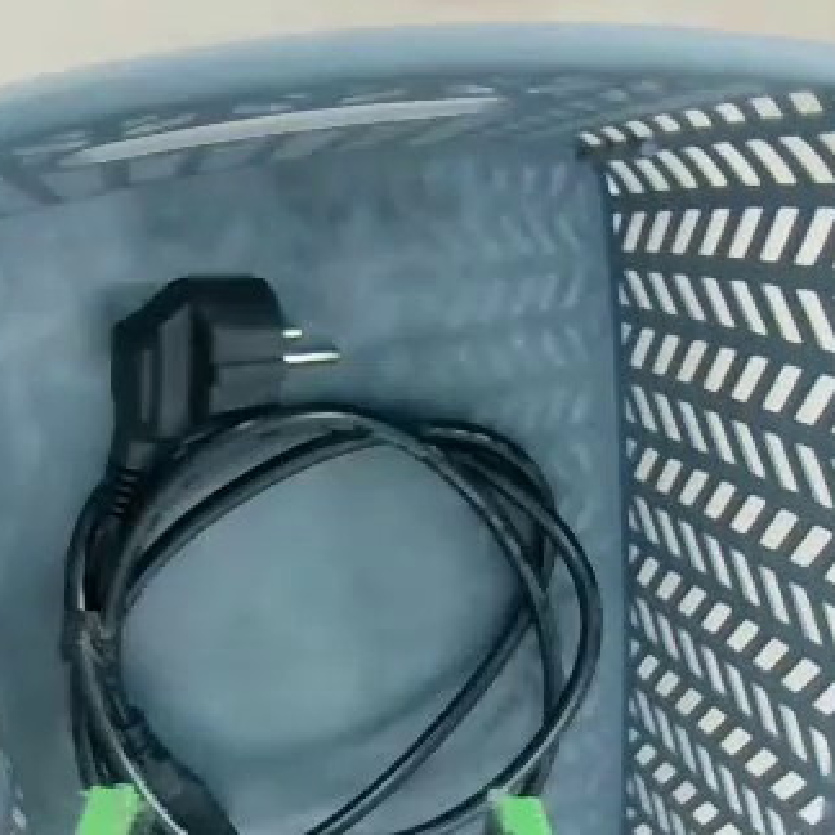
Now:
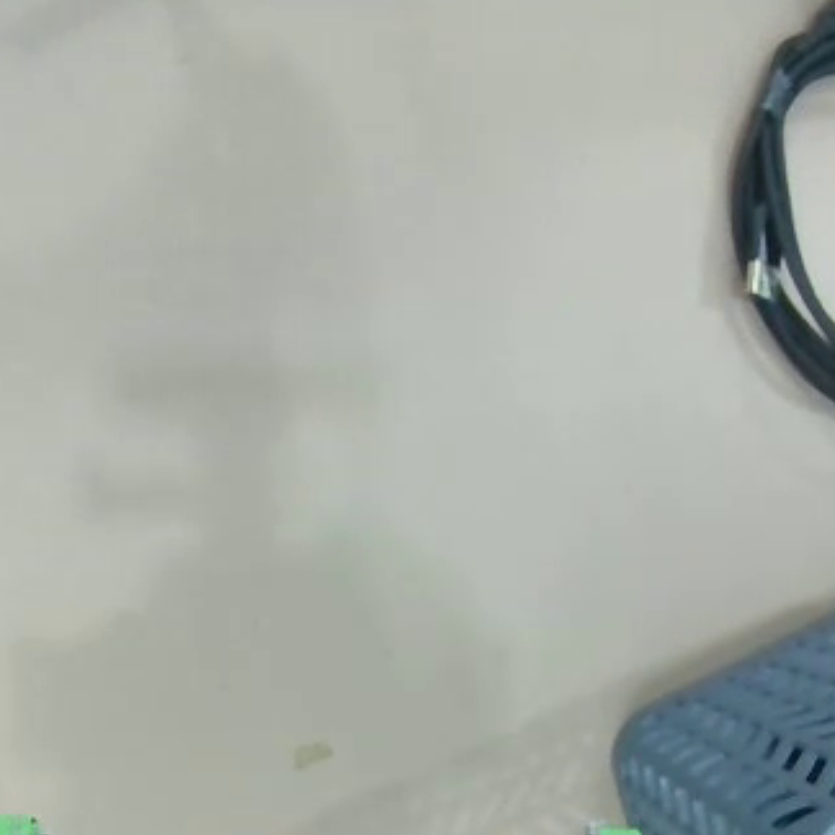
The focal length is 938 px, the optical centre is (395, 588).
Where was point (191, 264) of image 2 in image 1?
out of view
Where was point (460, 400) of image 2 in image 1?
out of view
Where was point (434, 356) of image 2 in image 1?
out of view
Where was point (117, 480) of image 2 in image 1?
out of view
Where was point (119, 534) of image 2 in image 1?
out of view
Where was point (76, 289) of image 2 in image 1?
out of view
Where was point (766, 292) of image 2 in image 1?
out of view
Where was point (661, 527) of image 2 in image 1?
out of view
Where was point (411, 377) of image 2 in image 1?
out of view
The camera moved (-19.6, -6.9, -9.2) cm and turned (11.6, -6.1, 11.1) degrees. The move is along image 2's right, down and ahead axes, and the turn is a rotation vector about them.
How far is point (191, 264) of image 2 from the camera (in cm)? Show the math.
Same point in image 1: out of view, so can't triangulate
Depth ≈ 27.2 cm
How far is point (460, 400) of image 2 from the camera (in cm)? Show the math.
Same point in image 1: out of view, so can't triangulate
Depth ≈ 29.6 cm
